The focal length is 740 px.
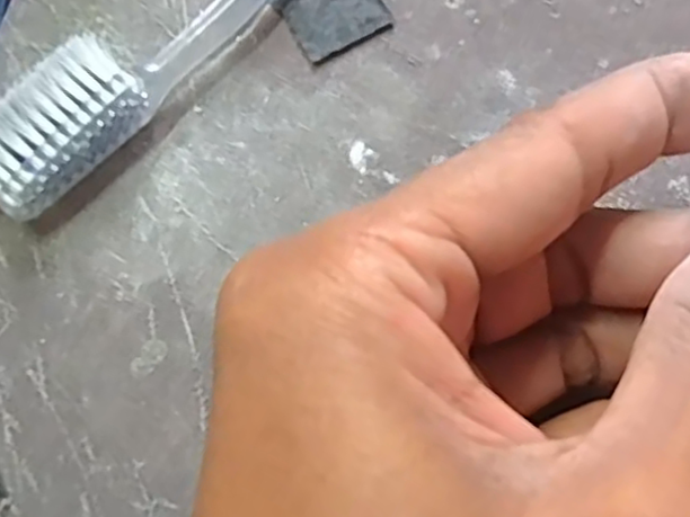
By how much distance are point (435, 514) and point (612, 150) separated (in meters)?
0.062

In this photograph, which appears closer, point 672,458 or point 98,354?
point 672,458

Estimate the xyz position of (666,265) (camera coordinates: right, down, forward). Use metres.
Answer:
(0.050, 0.001, 0.113)

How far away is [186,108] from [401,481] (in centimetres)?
10.7

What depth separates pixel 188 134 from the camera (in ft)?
0.506

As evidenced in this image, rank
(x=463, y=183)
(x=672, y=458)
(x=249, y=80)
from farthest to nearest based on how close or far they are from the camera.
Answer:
(x=249, y=80) > (x=463, y=183) > (x=672, y=458)

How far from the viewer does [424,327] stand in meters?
0.087

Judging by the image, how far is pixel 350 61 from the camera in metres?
0.158

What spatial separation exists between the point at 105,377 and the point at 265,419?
0.231ft

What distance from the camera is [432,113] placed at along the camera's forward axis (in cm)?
15.5

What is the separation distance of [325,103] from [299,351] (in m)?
0.085

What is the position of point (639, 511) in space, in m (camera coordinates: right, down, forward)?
(0.028, 0.024, 0.068)

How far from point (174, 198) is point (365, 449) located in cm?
9.0

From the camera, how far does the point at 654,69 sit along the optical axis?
11.2 centimetres

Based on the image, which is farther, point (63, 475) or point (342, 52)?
point (342, 52)

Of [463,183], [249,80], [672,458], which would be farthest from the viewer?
[249,80]

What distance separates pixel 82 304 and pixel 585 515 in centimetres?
10.6

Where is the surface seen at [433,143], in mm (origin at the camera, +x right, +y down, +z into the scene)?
(18, -24, 154)

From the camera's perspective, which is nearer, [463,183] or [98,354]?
[463,183]

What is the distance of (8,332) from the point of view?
14.3 cm

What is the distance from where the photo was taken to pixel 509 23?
0.161 metres

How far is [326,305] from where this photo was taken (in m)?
0.086

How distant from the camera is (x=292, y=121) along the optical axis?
15.5 centimetres
